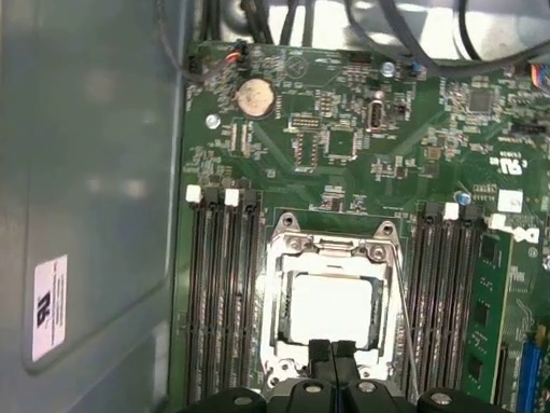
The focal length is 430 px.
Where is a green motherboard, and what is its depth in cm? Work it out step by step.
Location: (468, 178)
Edges: (412, 66), (412, 382)
Span in the image = 382 - 66 = 316 px
Physical span ≈ 17.7 cm
Depth = focal length * physical span / span in the image = 430 * 17.7 / 316 = 24.1 cm
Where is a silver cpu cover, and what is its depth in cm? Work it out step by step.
Location: (329, 285)
Edges: (264, 298), (399, 306)
Span in the image = sqrt((399 - 264)^2 + (306 - 298)^2) = 135 px
Physical span ≈ 7.6 cm
Depth = focal length * physical span / span in the image = 430 * 7.6 / 135 = 24.2 cm
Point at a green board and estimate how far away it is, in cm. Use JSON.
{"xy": [483, 137], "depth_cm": 23.5}
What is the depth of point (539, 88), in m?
0.232
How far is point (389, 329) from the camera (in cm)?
24.2
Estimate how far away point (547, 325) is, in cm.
24.0
